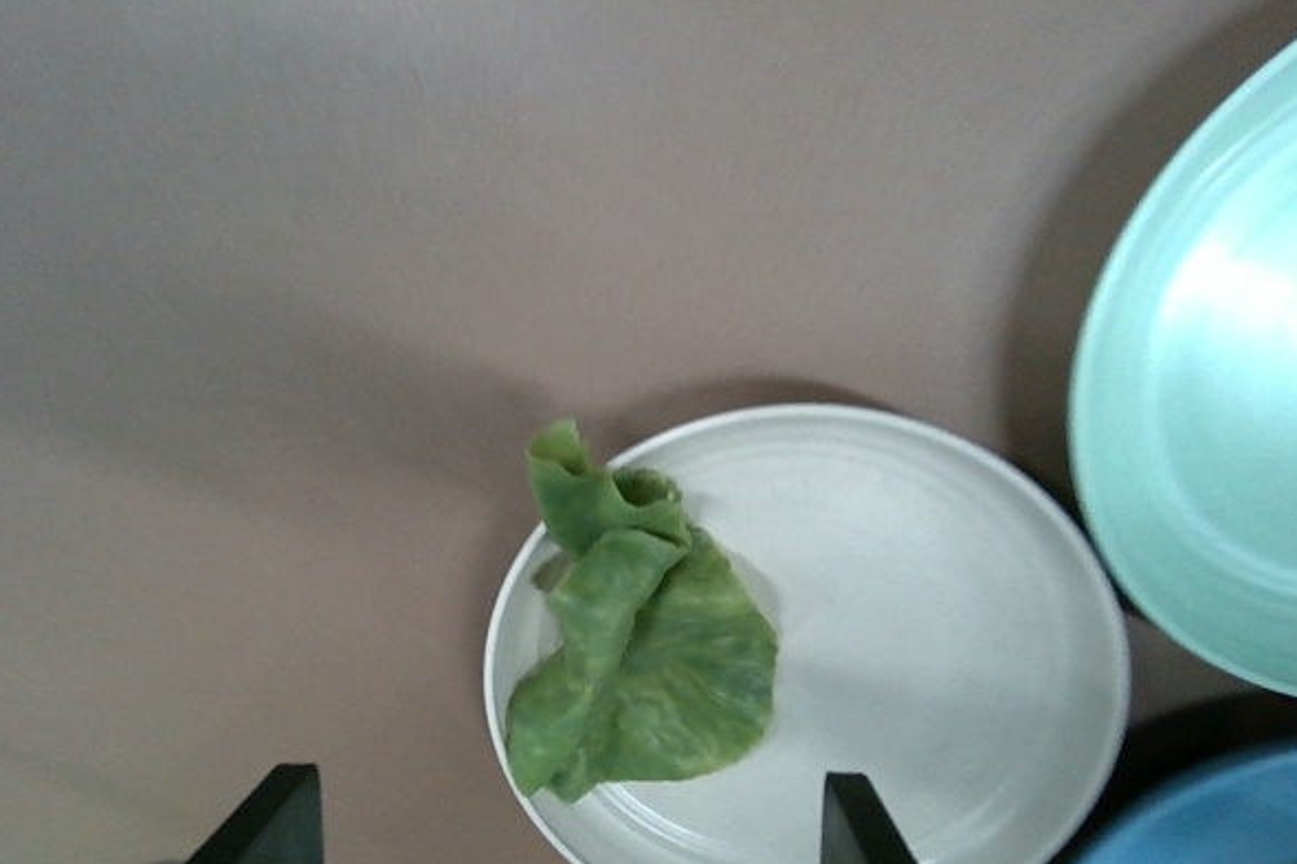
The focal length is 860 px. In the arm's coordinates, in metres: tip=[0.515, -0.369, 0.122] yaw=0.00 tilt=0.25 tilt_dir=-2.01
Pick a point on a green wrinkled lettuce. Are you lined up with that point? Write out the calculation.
Green wrinkled lettuce: at (643, 647)
Going straight down, the gripper lands at: (625, 600)
Error right in the image ≈ 0.003 m
Error up in the image ≈ -0.026 m
Image right, in the arm's axes = (cos(yaw), sin(yaw)) = (cos(0.00), sin(0.00)) = (1.000, 0.000)
Image up, in the arm's axes = (-sin(yaw), cos(yaw)) = (0.000, 1.000)
Move = error right · image right + error up · image up = 0.003 · (1.000, 0.000) + (-0.026) · (0.000, 1.000) = (0.003, -0.026) m
New position = tip + move = (0.515, -0.369) + (0.003, -0.026) = (0.518, -0.395) m
Distance to move = √(0.003² + (-0.026)²) = 0.026 m
Lined up (within 0.02 m)? 0.026 ≥ 0.02, so no
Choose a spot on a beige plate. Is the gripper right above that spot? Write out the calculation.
Beige plate: at (926, 658)
Going straight down, the gripper lands at: (625, 600)
Error right in the image ≈ 0.095 m
Error up in the image ≈ -0.030 m
Image right, in the arm's axes = (cos(yaw), sin(yaw)) = (cos(0.00), sin(0.00)) = (1.000, 0.000)
Image up, in the arm's axes = (-sin(yaw), cos(yaw)) = (0.000, 1.000)
Move = error right · image right + error up · image up = 0.095 · (1.000, 0.000) + (-0.030) · (0.000, 1.000) = (0.095, -0.030) m
New position = tip + move = (0.515, -0.369) + (0.095, -0.030) = (0.610, -0.399) m
Distance to move = √(0.095² + (-0.030)²) = 0.100 m
Lined up (within 0.02 m)? 0.100 ≥ 0.02, so no
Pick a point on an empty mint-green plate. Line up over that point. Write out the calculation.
Empty mint-green plate: at (1238, 394)
Going straight down, the gripper lands at: (625, 600)
Error right in the image ≈ 0.172 m
Error up in the image ≈ 0.058 m
Image right, in the arm's axes = (cos(yaw), sin(yaw)) = (cos(0.00), sin(0.00)) = (1.000, 0.000)
Image up, in the arm's axes = (-sin(yaw), cos(yaw)) = (0.000, 1.000)
Move = error right · image right + error up · image up = 0.172 · (1.000, 0.000) + 0.058 · (0.000, 1.000) = (0.172, 0.058) m
New position = tip + move = (0.515, -0.369) + (0.172, 0.058) = (0.687, -0.311) m
Distance to move = √(0.172² + 0.058²) = 0.182 m
Lined up already (within 0.02 m)? 0.182 ≥ 0.02, so no
